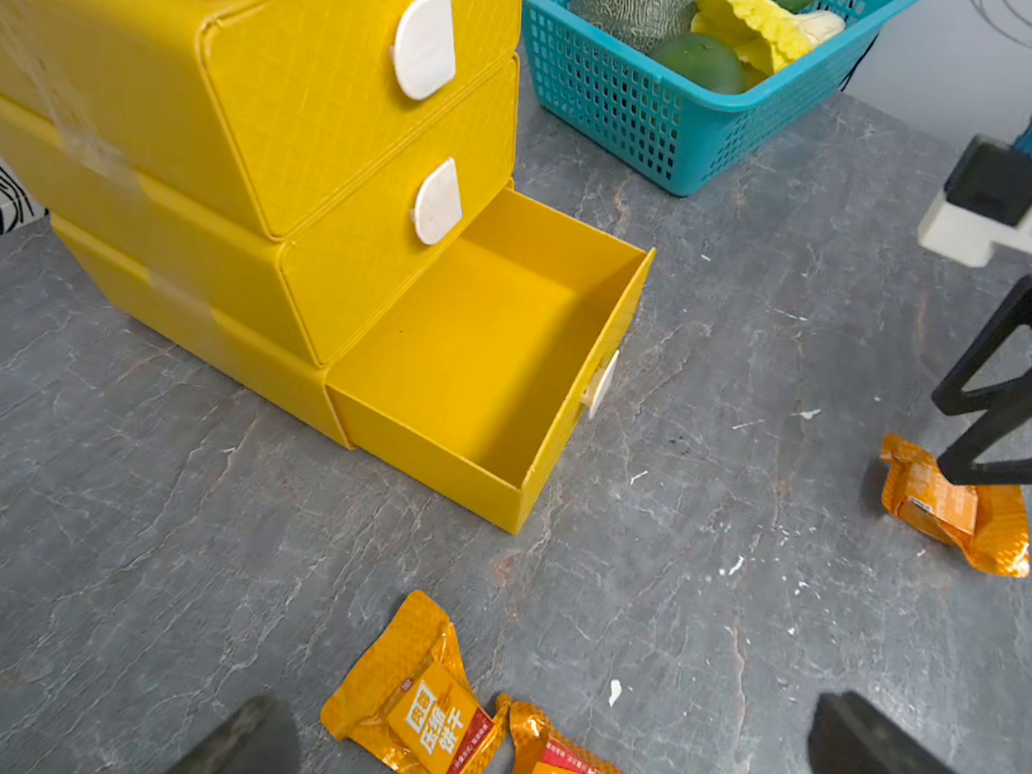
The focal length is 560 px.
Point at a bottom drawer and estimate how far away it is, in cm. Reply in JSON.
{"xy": [492, 363], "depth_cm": 37.8}
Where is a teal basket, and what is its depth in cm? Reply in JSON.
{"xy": [665, 124], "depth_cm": 44.8}
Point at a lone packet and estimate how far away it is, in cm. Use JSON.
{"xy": [958, 514], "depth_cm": 33.2}
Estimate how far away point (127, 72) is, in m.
0.176
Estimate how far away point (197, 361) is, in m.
0.363
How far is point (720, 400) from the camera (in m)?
0.384
